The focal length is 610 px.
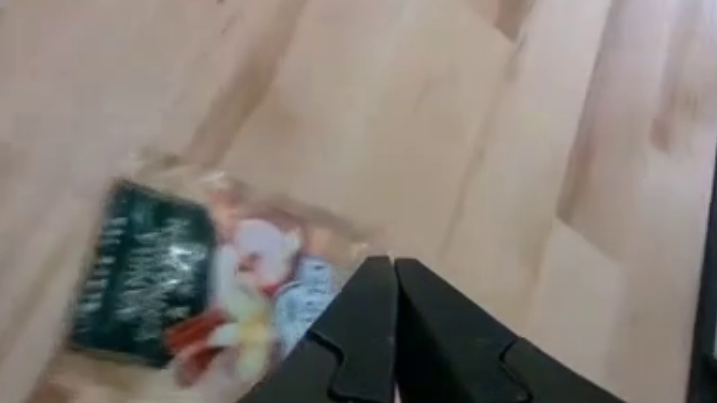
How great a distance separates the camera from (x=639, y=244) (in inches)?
10.32

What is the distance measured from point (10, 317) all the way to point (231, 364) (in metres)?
0.053

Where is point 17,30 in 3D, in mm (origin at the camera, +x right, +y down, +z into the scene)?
(-85, -43, 148)

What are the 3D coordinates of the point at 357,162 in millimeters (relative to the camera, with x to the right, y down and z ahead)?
(0, -13, 194)

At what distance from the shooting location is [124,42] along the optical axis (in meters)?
0.162

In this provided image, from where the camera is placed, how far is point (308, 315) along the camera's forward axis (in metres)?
0.172

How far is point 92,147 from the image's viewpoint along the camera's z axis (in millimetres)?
152

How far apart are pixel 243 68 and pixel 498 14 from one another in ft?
0.387

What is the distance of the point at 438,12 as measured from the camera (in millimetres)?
228

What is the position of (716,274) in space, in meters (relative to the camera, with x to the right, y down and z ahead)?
(0.161, 0.033, 0.277)

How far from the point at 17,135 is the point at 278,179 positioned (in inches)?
2.69

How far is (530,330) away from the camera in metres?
0.218

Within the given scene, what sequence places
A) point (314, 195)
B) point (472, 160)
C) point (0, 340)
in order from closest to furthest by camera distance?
point (0, 340) → point (314, 195) → point (472, 160)

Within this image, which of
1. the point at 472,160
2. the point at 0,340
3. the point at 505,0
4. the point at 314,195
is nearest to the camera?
the point at 0,340

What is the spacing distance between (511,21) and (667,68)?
0.355 feet

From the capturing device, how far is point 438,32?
0.226m

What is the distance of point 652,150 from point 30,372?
0.864 ft

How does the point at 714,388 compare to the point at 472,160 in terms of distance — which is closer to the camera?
the point at 472,160

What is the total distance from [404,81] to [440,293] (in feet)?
0.442

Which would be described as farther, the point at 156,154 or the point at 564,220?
the point at 564,220

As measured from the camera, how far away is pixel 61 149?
0.148 m

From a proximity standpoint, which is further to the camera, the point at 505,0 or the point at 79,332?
the point at 505,0

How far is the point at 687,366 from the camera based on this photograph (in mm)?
262
